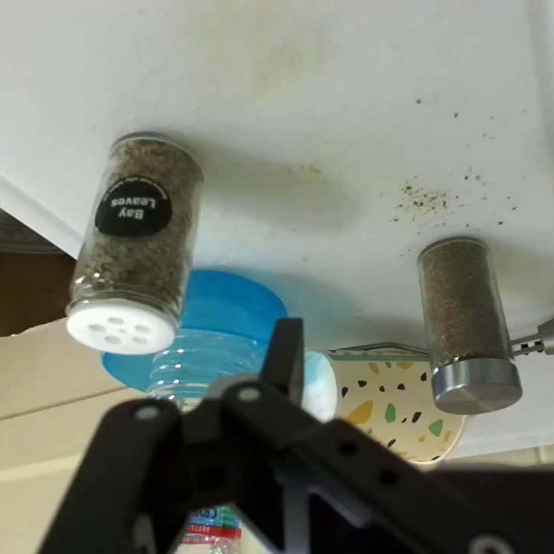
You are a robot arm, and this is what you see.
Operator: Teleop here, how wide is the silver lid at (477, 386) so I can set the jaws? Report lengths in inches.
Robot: It's about 1.7 in across.
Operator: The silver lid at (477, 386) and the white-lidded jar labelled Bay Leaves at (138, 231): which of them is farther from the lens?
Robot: The silver lid is further away.
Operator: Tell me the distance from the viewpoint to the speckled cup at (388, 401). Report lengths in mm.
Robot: It's about 363 mm away.
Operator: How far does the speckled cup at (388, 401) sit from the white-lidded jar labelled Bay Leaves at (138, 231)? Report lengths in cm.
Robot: About 20.5 cm apart.
